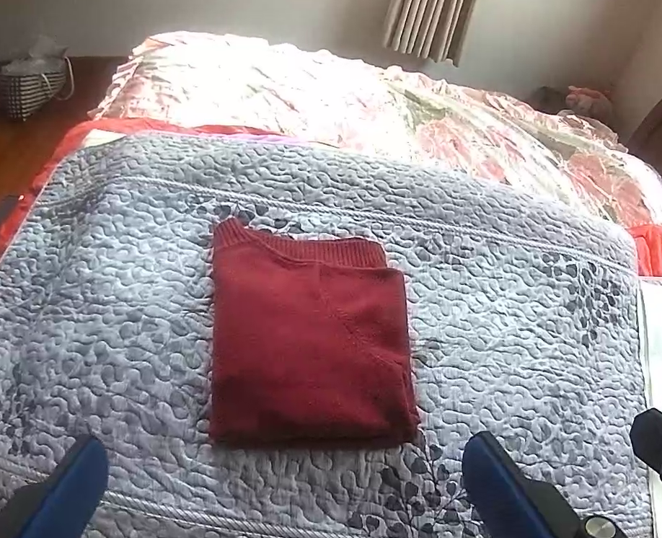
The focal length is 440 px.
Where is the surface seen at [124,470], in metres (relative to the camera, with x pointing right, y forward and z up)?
(-0.228, 0.419, -0.223)

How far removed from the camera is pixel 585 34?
1716 millimetres

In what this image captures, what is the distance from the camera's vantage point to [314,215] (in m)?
0.714

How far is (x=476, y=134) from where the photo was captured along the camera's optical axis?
1.379 metres

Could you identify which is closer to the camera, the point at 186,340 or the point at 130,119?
the point at 186,340

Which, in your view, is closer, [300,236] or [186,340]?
[186,340]

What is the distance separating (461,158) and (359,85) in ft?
1.415

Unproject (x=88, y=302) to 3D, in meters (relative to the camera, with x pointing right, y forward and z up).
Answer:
(-0.337, 0.552, -0.042)

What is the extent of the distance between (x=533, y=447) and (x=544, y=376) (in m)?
0.117

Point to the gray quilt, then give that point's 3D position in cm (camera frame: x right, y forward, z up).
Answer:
(112,324), at (-28.1, 52.1, -6.8)

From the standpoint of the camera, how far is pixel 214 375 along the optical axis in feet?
1.640

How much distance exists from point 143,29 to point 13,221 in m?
1.599

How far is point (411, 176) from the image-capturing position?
777 millimetres

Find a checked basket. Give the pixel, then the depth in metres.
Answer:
(32, 85), 1.720 metres

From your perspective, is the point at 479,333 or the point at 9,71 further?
the point at 9,71

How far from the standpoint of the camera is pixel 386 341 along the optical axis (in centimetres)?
57.4

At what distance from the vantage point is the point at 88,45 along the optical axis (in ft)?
6.255

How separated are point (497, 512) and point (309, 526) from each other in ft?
1.379

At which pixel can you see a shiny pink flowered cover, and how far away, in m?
[357, 101], 1.370 m

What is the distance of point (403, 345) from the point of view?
1.863 ft
